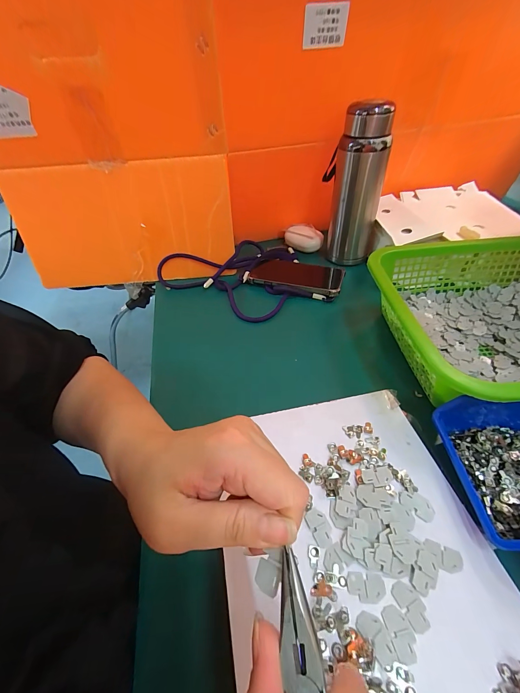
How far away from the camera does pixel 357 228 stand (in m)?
0.510

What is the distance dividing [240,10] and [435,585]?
468 millimetres

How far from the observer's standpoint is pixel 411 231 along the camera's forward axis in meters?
0.496

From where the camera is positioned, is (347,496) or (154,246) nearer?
(347,496)

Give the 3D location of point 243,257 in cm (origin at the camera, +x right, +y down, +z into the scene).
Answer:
(-3.2, -16.7, 53.1)

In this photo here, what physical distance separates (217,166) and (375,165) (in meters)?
0.249

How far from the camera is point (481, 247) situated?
1.359 ft

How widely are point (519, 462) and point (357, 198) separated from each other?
1.376 feet

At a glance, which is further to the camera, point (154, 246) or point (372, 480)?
point (154, 246)

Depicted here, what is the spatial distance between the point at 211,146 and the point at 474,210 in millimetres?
509

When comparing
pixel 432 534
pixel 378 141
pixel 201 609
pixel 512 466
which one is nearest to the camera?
pixel 201 609

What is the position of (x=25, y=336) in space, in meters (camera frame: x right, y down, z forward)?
(-0.208, -0.009, 0.252)

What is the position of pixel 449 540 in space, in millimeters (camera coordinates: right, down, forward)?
(151, 154, 225)

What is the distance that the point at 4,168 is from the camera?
44.5 cm

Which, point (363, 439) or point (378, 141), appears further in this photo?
point (378, 141)

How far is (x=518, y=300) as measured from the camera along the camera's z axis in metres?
0.412

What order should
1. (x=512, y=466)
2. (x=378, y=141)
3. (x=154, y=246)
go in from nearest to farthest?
(x=512, y=466), (x=378, y=141), (x=154, y=246)

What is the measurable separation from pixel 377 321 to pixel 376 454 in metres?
0.237

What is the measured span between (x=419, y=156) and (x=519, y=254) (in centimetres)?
28.8

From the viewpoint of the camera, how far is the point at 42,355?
0.256 metres

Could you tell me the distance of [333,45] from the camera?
1.294 feet

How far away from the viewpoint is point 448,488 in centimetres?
25.2

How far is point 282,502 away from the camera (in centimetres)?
13.4
